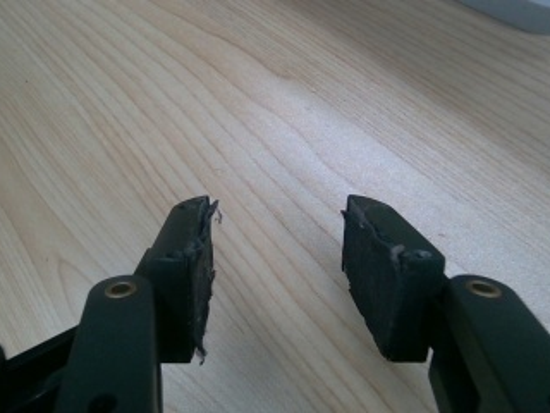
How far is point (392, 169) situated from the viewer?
0.140 meters

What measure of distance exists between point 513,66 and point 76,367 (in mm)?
163

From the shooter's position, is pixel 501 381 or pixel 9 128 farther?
pixel 9 128

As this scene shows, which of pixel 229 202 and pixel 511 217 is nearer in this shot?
pixel 511 217

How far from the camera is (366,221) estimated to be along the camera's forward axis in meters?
0.087

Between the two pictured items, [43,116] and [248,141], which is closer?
[248,141]

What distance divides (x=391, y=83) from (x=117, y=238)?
0.425 ft

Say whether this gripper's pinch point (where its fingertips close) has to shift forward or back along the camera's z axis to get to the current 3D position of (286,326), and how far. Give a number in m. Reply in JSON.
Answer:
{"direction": "forward", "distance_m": 0.020}

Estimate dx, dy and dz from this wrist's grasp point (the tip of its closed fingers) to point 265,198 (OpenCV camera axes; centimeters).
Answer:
(-0.5, -0.9, 3.5)

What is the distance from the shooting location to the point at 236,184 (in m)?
0.152

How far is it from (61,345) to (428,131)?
0.132 m

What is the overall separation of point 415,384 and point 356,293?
4.6 centimetres

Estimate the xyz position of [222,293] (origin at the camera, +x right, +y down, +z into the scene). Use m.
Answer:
(-0.020, 0.033, 0.141)

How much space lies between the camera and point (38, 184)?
0.176 meters

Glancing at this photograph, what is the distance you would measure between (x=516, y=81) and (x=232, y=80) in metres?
0.109

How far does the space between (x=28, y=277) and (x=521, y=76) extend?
0.712 ft

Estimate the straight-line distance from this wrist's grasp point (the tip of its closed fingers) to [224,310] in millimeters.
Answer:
46

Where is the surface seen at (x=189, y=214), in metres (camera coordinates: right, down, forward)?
(-0.021, 0.002, 0.090)

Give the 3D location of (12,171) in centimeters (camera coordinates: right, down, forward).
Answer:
(-13.5, -1.8, 18.2)

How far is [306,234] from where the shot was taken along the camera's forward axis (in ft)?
0.459

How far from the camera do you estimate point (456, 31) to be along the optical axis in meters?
0.149

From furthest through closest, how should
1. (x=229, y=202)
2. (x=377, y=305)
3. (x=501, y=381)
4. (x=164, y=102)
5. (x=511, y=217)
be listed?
1. (x=164, y=102)
2. (x=229, y=202)
3. (x=511, y=217)
4. (x=377, y=305)
5. (x=501, y=381)

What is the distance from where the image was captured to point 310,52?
161 millimetres

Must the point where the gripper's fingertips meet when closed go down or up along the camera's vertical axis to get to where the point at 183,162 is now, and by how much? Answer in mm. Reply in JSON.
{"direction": "up", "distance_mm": 26}

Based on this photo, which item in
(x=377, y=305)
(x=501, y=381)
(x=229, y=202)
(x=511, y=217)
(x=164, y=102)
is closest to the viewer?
(x=501, y=381)

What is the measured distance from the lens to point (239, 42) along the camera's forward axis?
171mm

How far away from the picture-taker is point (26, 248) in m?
0.167
